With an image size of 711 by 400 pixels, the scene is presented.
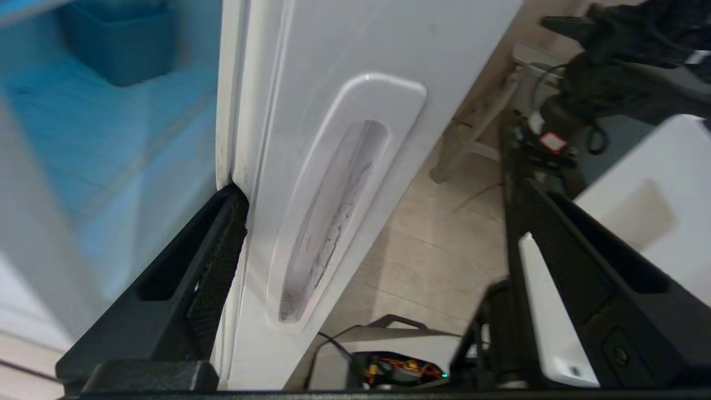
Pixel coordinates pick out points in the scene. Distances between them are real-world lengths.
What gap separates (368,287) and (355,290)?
6.8 centimetres

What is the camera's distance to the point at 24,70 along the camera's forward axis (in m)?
0.379

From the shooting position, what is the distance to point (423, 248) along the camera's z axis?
1.732 metres

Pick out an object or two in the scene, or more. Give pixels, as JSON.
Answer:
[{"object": "recessed handle", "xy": [333, 211]}]

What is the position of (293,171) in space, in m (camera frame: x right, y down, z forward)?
(-0.021, -0.011, 0.124)

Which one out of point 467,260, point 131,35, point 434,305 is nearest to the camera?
point 131,35

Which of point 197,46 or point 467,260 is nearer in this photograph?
point 197,46

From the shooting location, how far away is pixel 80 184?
0.359m

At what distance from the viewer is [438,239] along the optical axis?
179.4 centimetres

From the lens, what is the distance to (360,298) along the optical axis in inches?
57.40

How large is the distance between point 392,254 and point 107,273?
1398 millimetres

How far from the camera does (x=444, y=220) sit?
1.896 metres

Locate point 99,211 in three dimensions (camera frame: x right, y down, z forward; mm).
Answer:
(-244, 6, 345)

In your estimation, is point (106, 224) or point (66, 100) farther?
point (66, 100)

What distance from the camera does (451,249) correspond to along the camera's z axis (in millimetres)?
1779

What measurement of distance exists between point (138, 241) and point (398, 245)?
4.646 ft

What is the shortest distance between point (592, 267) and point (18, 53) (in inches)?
20.24

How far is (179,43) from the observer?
0.424 meters
